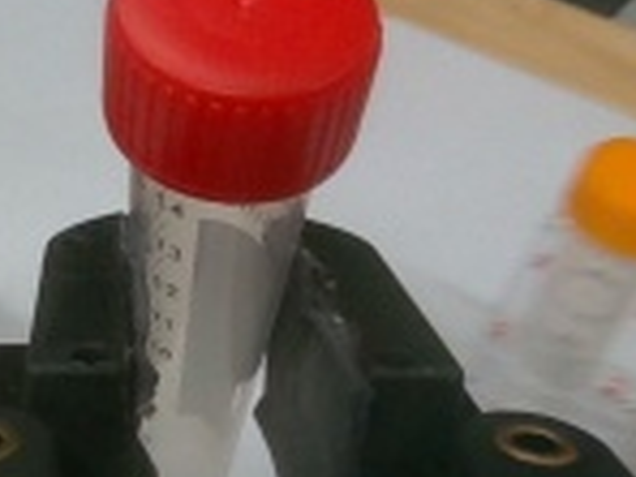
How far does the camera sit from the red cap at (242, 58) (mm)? 59 mm.
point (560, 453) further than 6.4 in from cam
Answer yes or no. No.
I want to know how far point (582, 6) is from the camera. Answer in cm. 166.3 cm.
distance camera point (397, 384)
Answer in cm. 7.5 cm.
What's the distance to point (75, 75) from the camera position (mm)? 365 mm.
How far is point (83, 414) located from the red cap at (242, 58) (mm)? 31 mm.
